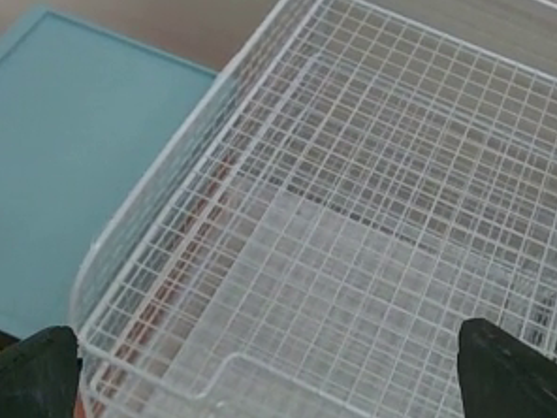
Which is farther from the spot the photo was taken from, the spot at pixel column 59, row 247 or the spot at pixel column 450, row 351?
spot at pixel column 450, row 351
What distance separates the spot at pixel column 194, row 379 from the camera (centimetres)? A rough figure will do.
53
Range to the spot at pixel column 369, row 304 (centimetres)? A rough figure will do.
59
